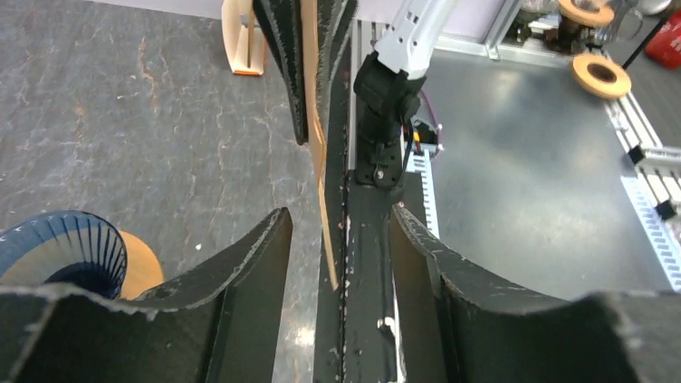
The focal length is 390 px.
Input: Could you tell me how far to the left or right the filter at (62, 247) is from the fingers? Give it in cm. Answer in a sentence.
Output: With respect to the gripper tips, the lateral displacement of the filter at (62, 247) is 21 centimeters left.
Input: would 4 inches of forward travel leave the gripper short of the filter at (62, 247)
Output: no
